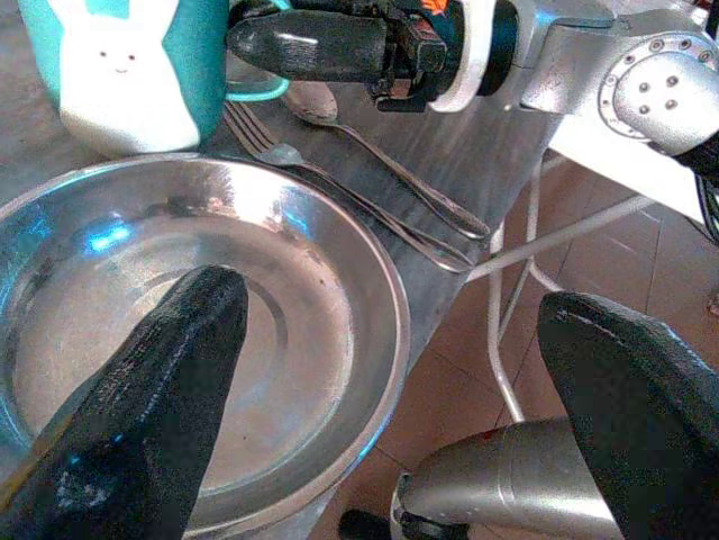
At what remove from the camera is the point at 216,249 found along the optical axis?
21.0cm

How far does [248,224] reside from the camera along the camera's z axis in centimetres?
22.0

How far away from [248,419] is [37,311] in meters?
0.087

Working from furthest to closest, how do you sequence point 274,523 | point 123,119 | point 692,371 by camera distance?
point 123,119
point 274,523
point 692,371

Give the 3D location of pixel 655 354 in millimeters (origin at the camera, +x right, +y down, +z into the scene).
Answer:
(45, 14, 70)

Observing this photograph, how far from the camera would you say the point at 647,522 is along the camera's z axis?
0.224 ft

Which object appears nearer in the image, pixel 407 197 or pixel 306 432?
pixel 306 432

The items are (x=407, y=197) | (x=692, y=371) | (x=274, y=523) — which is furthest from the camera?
(x=407, y=197)

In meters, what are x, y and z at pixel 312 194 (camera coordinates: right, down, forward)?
(-0.024, -0.035, 0.217)

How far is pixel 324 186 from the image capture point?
0.861ft

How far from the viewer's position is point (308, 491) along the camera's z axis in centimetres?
14.4

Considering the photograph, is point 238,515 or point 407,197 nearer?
point 238,515

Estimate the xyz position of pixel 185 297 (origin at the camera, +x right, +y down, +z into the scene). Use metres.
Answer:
(-0.031, 0.005, 0.081)

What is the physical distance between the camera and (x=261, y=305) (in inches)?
7.97

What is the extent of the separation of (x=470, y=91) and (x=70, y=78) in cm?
17.3

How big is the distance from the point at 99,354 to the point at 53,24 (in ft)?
0.402

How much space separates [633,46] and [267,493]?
24.7cm

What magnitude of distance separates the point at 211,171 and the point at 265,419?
0.115 meters

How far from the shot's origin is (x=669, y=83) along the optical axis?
0.725 ft

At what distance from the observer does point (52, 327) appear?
0.548 feet

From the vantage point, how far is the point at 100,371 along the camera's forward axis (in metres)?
0.065

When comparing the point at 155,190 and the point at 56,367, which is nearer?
the point at 56,367

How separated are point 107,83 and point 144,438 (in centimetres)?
16.9
